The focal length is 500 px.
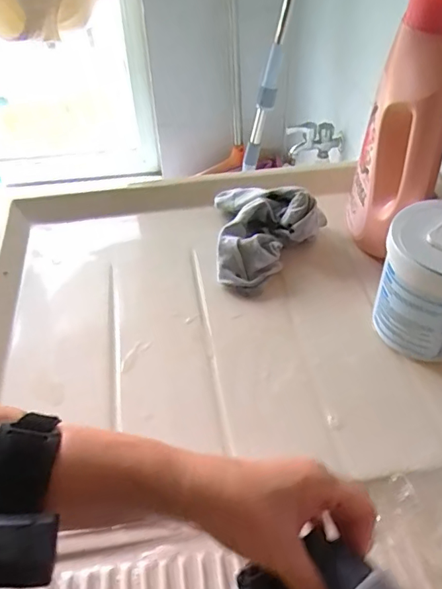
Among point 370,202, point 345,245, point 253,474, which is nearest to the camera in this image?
point 253,474

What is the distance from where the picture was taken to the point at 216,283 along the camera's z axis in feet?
1.899

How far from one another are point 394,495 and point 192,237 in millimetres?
402

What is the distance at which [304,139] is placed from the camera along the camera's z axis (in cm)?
107.5

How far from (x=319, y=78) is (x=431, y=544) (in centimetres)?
126.8

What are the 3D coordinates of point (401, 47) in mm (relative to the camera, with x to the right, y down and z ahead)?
(178, -244, 489)

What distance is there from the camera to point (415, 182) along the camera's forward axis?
0.497 meters

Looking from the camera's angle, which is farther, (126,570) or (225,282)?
(225,282)

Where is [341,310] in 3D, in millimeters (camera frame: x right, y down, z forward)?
(132, 17, 542)

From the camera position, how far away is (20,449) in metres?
0.297

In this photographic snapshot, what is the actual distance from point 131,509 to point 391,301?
1.016 feet

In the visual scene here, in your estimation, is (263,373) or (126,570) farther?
(263,373)

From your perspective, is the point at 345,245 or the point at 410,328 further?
the point at 345,245

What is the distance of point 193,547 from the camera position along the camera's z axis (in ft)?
1.275

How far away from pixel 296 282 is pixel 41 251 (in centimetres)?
31.8

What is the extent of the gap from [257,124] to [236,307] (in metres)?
0.687

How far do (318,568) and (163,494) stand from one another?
0.109 m

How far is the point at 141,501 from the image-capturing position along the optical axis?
0.997ft

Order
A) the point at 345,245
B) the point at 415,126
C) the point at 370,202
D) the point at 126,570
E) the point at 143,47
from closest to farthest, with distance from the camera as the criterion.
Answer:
the point at 126,570, the point at 415,126, the point at 370,202, the point at 345,245, the point at 143,47

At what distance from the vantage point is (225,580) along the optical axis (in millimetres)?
373

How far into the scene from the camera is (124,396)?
486 mm

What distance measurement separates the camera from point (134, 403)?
48.0 centimetres

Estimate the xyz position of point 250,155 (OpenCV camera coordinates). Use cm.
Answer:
(7.0, -32.7, 117.5)
